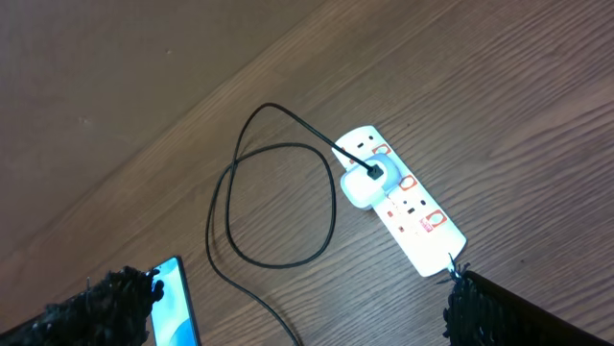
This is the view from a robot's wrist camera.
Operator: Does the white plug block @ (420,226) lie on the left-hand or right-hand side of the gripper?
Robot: Right
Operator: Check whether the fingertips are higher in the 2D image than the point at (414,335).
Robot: Yes
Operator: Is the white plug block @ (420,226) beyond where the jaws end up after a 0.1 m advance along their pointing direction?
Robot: Yes
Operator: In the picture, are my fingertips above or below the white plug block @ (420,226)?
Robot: Below
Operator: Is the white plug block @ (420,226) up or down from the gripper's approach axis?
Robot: Down
